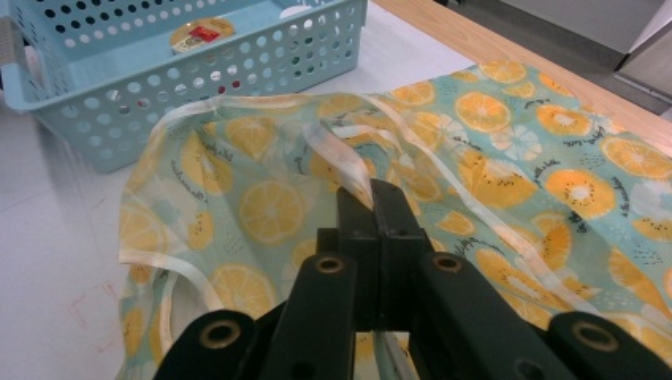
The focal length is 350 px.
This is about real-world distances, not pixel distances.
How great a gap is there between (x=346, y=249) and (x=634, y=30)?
172.3 cm

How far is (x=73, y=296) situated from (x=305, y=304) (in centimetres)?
25.0

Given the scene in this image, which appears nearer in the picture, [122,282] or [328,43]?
[122,282]

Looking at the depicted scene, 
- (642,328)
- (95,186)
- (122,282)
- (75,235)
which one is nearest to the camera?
(642,328)

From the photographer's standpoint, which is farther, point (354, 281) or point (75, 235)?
point (75, 235)

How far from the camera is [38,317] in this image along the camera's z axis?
0.740 ft

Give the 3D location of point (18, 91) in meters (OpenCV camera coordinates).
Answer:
(-0.216, -0.067, 0.233)

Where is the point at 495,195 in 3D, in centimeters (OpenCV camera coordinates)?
(12.4, 0.5, 26.8)

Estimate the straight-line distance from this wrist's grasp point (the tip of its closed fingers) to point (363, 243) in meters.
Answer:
0.03

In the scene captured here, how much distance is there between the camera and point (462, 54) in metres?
0.42

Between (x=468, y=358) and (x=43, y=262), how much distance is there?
0.31 m

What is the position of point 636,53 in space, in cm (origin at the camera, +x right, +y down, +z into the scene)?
(120.5, -54.7, 137.1)

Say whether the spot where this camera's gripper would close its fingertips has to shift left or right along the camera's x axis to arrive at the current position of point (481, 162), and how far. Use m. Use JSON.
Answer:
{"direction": "right", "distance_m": 0.112}

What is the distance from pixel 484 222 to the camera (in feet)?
0.82

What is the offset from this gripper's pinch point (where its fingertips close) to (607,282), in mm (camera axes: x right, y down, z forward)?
(171, 55, 113)

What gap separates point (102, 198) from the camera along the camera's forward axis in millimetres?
281

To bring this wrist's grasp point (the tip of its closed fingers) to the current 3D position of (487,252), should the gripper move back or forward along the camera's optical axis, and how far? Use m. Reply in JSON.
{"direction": "forward", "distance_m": 0.121}

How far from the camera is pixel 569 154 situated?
28.9 cm

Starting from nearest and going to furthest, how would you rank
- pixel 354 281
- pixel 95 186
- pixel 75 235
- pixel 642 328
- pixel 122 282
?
pixel 354 281 < pixel 642 328 < pixel 122 282 < pixel 75 235 < pixel 95 186

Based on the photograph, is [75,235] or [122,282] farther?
[75,235]

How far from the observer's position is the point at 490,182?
0.27 m

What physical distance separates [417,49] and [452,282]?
380 mm

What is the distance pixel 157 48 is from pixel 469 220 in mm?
395

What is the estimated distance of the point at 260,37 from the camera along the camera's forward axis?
278mm

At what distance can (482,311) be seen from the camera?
0.06m

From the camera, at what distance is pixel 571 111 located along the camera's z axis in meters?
0.32
